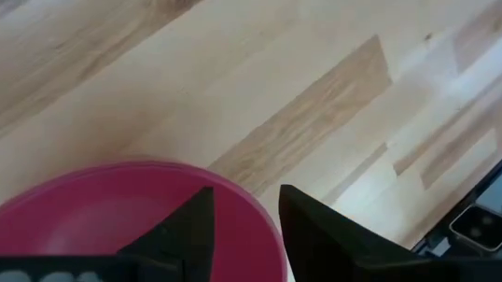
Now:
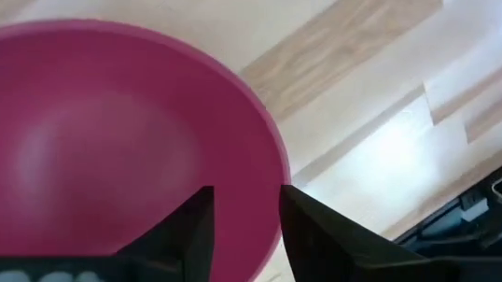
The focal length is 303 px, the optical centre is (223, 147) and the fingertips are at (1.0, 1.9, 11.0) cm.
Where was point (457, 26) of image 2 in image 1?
[405, 97]
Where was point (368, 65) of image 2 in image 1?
[343, 129]
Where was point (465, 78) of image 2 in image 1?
[416, 136]
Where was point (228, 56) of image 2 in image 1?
[222, 135]
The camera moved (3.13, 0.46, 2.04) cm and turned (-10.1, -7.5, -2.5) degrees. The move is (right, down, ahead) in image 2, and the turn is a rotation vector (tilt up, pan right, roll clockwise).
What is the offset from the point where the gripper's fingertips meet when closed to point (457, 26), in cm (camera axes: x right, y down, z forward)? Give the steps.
In image 1: (405, 97)
Lens distortion: small
With the camera's turn undone = (405, 97) rotated by (10.1, 7.5, 2.5) degrees = (478, 42)
Parallax in x = 478 - 457 = 21 px
Pixels from centre = 478 - 223 = 255 px
Depth = (focal length * move right - pixels from centre * move ahead) / parallax = (303 * 3.13 - 255 * 2.04) / 21 = (948.39 - 520.2) / 21 = 428.19 / 21 = 20.4 cm
Right of the camera ~ 16.0 cm
Down from the camera ~ -8.2 cm
Offset = (right, down, depth) - fingertips = (16.0, -8.2, 20.4) - (1.0, 1.9, 11.0) = (15.0, -10.1, 9.4) cm
Would the fingertips close on that exact spot? no
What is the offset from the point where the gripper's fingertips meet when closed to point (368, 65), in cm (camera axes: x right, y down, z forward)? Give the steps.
In image 1: (343, 129)
Lens distortion: small
With the camera's turn undone = (343, 129) rotated by (10.1, 7.5, 2.5) degrees = (398, 78)
Parallax in x = 398 - 368 = 30 px
Pixels from centre = 398 - 223 = 175 px
Depth = (focal length * move right - pixels from centre * move ahead) / parallax = (303 * 3.13 - 175 * 2.04) / 30 = (948.39 - 357) / 30 = 591.39 / 30 = 19.7 cm
Right of the camera = (x - centre x) * depth / focal length = (368 - 223) * 19.7 / 303 = 9.4 cm
Down from the camera = (y - centre y) * depth / focal length = (65 - 147) * 19.7 / 303 = -5.3 cm
Offset = (right, down, depth) - fingertips = (9.4, -5.3, 19.7) - (1.0, 1.9, 11.0) = (8.4, -7.2, 8.7) cm
Would the fingertips close on that exact spot? no
